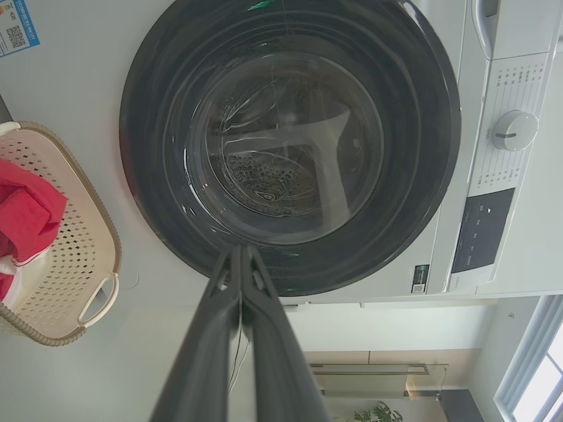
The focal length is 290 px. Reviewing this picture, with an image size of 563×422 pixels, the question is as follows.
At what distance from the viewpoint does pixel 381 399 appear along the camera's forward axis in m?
3.842

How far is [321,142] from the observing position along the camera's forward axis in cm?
45.7

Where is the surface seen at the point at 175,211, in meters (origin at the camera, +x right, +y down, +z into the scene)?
(-0.164, 0.002, 0.433)

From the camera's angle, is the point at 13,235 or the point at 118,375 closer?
the point at 13,235

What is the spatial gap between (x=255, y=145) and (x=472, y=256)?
0.390 meters

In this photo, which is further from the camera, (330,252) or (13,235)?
(330,252)

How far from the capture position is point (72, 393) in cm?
47.7

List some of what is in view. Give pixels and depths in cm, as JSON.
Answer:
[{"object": "dial", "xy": [514, 129], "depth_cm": 39.9}, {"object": "black panel", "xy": [482, 230], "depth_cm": 46.7}]

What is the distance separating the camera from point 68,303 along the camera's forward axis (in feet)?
1.323

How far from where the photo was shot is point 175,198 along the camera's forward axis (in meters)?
0.426

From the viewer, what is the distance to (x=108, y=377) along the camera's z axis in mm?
583

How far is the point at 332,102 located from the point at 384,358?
408.3cm

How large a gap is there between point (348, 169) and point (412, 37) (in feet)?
0.601

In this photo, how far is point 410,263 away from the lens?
500 mm

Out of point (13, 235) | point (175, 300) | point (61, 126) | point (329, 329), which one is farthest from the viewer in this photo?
point (329, 329)

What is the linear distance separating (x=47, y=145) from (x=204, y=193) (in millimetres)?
232

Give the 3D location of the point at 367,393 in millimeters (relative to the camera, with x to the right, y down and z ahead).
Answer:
(1160, 2468, 3850)

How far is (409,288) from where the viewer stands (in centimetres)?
51.6
